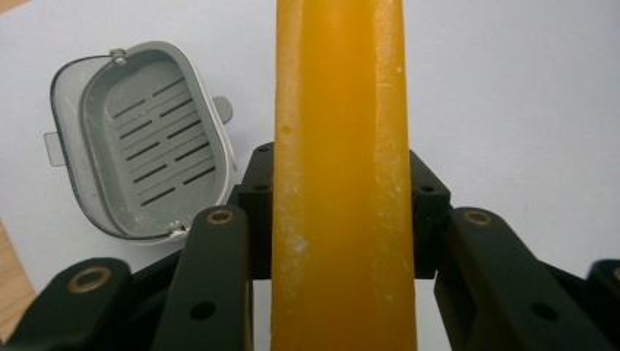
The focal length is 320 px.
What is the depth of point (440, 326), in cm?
21.5
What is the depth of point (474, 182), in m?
0.244
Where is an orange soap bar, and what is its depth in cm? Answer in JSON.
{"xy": [339, 146], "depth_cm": 7.1}
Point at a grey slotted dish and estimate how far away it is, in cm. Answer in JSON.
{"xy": [138, 138], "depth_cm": 20.7}
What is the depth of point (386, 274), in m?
0.068
